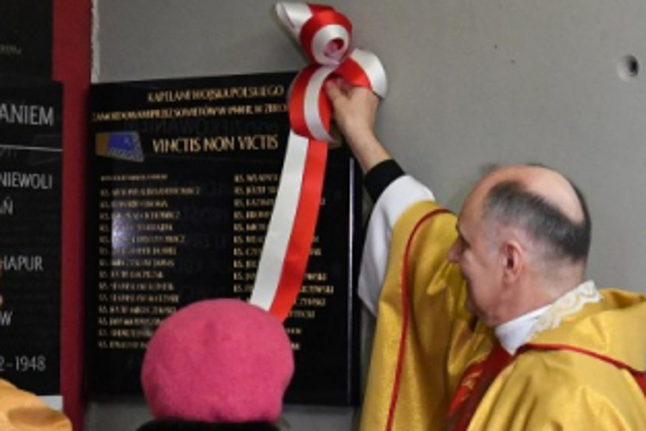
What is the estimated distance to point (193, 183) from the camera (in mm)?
4225

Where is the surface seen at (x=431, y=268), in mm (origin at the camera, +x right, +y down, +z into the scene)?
(221, 107, 3656)

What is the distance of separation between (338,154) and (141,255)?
61 centimetres

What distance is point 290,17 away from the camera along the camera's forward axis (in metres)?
3.98

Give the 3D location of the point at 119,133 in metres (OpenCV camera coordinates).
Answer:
(-0.49, -0.19, 4.36)

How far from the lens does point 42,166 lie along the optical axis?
14.1 feet

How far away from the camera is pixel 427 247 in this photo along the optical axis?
12.1ft

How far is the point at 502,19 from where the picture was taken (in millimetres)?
3756

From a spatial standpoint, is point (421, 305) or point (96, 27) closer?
point (421, 305)

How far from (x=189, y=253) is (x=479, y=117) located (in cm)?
83

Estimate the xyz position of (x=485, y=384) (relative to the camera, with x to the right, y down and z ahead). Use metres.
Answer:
(0.30, 0.31, 3.30)

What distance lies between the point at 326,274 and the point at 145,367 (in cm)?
104

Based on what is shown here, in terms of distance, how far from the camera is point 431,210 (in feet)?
12.2

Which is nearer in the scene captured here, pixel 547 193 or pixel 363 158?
pixel 547 193

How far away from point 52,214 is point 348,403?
882mm

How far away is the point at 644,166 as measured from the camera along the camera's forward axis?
3515mm

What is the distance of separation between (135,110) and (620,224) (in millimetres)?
1329

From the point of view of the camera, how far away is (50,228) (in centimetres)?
430

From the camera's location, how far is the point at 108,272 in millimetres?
4355

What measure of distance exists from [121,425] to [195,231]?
1.73ft

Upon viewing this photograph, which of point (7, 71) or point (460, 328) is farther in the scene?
point (7, 71)
